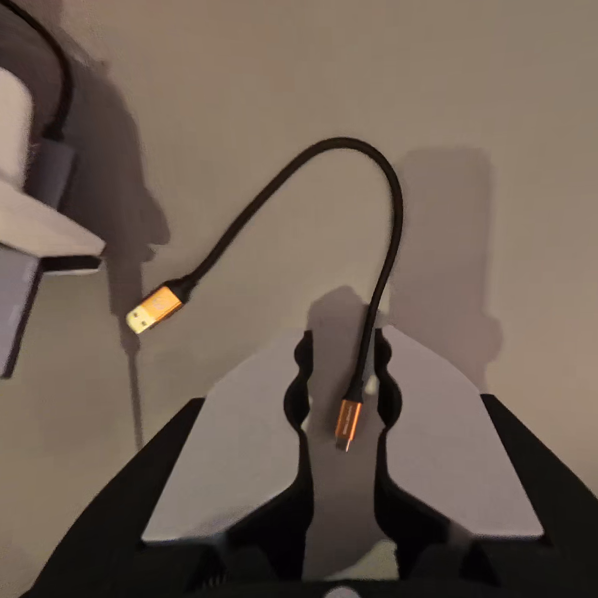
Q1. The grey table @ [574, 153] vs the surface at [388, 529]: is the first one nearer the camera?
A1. No

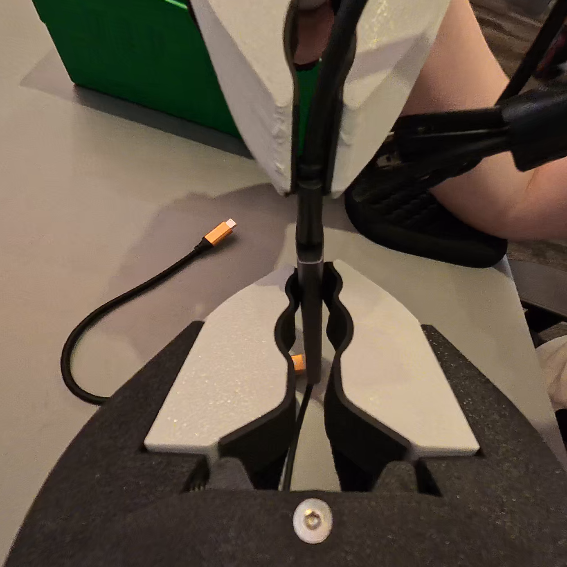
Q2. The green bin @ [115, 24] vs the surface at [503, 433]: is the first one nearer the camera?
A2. No

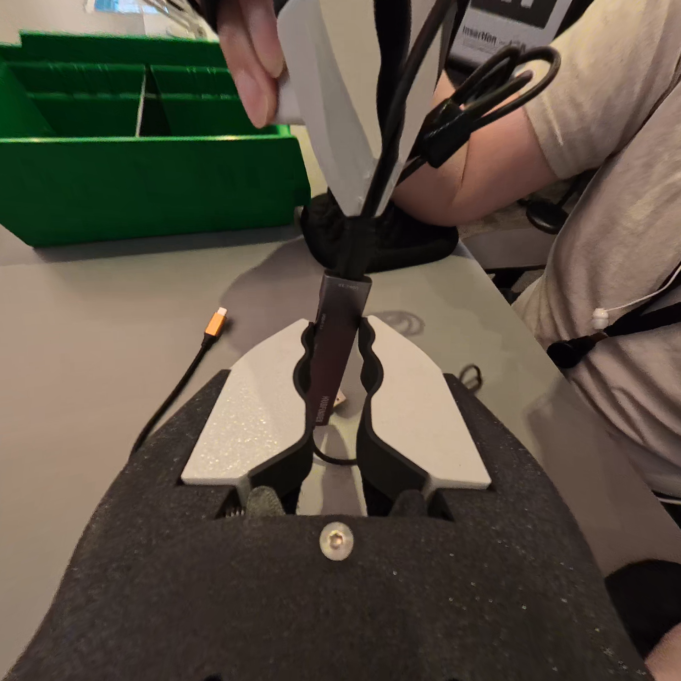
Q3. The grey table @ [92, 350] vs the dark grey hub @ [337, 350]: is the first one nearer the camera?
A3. No

